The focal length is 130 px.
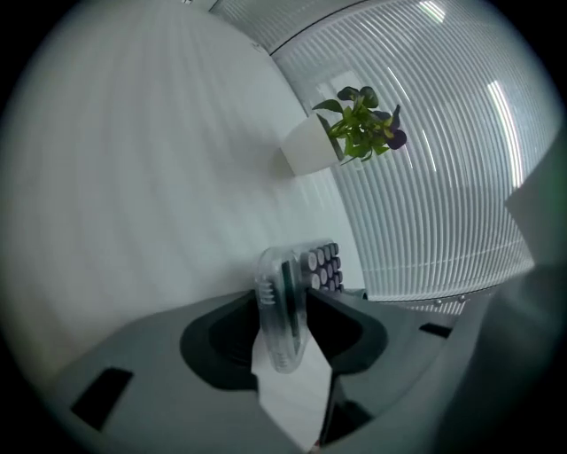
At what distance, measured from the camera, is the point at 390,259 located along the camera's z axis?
39.4 cm

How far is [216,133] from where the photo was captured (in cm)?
9.9

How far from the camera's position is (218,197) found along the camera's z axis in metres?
0.095

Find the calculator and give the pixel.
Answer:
[285,306]

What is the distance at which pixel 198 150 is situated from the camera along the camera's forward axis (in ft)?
0.279

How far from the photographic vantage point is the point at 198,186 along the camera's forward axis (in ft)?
0.274

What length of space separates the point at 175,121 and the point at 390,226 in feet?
1.660

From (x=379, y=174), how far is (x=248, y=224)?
15.29 inches

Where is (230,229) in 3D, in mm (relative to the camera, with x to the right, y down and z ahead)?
(-41, 1, 98)

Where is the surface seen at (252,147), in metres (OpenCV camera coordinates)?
(-0.035, -0.087, 0.131)

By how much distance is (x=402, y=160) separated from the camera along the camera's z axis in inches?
10.47

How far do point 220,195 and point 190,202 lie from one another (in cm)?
2.4

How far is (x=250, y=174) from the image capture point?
0.124 m

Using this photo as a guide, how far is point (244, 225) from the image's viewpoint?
108 millimetres
